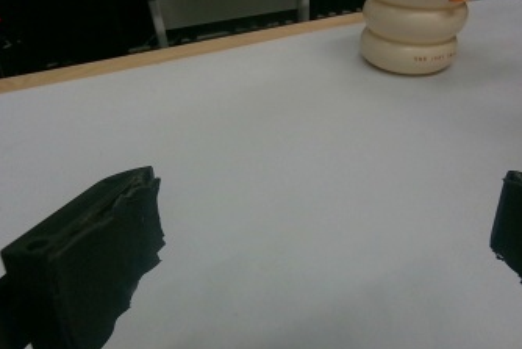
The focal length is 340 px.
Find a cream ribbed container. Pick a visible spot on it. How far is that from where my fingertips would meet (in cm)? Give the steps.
Where the fingertips would meet: pixel (322, 191), depth ~ 11.4 cm
Cream ribbed container: pixel (414, 10), depth ~ 31.0 cm
Forward = object depth - fingertip depth = 31.0 - 11.4 = 19.6 cm
Right of the fingertips ~ 10.2 cm
Down from the fingertips ~ -15.4 cm
Straight-line distance = sqrt(forward**2 + right**2 + down**2) = sqrt(19.6**2 + 10.2**2 + (-15.4)**2) = 26.9 cm
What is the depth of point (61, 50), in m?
1.534
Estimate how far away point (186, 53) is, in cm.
45.1
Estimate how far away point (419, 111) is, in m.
0.297
